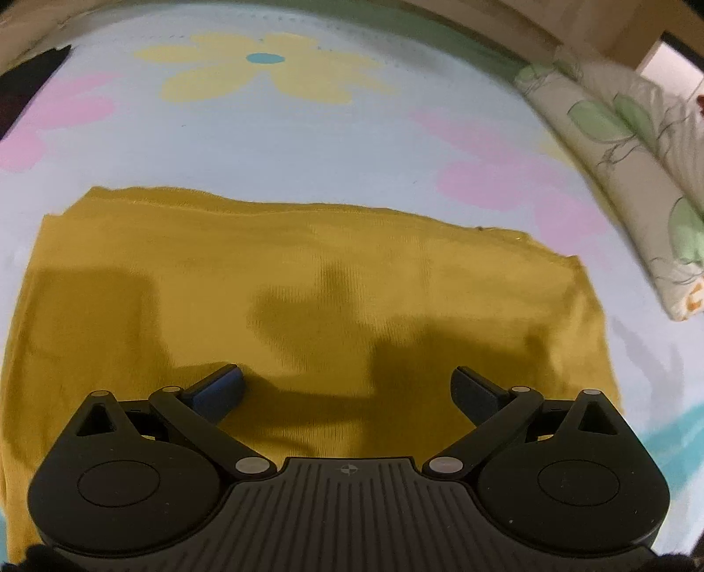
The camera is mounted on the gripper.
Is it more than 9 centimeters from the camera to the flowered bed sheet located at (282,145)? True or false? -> True.
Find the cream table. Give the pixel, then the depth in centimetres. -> I can't spot any cream table.
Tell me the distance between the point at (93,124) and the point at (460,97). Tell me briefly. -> Approximately 45.5 centimeters.
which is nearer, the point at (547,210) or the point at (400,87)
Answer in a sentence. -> That's the point at (547,210).
